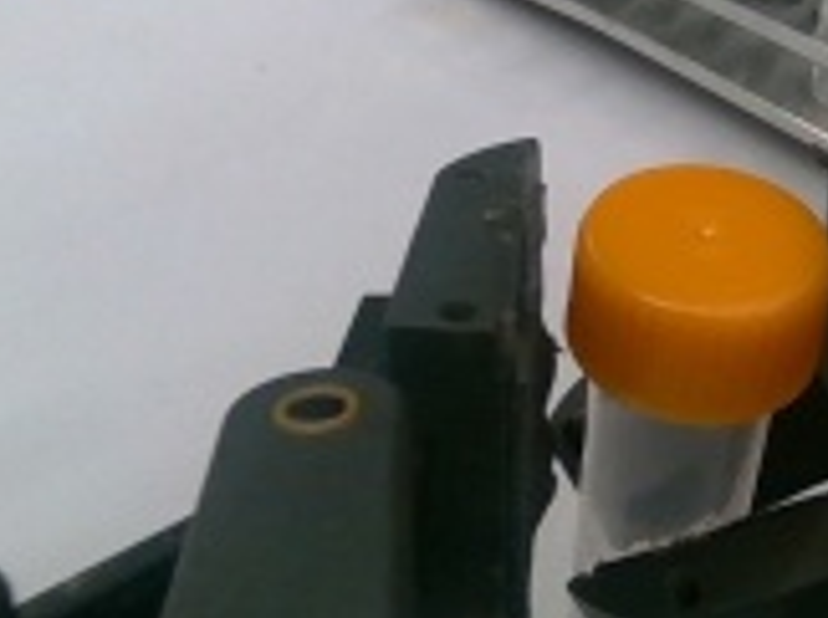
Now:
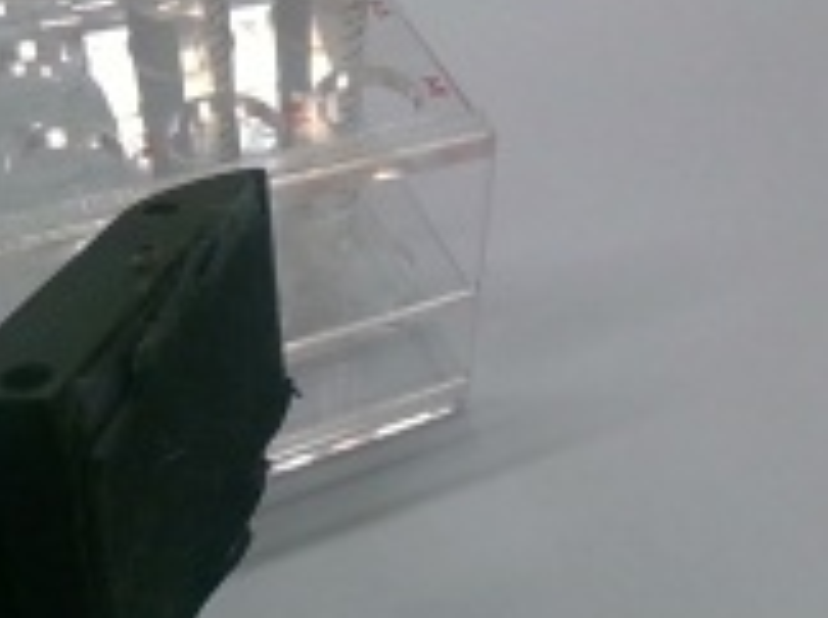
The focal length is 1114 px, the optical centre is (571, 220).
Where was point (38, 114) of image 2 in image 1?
out of view
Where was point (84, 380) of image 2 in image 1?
on the gripper
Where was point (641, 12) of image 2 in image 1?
[73, 130]
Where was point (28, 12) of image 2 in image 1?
out of view
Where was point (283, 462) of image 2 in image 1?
out of view
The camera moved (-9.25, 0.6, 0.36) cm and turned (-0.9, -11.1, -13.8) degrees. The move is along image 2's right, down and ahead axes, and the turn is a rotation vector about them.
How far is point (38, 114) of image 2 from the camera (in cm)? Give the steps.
Same point in image 1: out of view, so can't triangulate
Depth ≈ 17.1 cm
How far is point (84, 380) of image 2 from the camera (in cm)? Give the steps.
Same point in image 1: it moves with the camera, so can't triangulate
Depth ≈ 6.4 cm
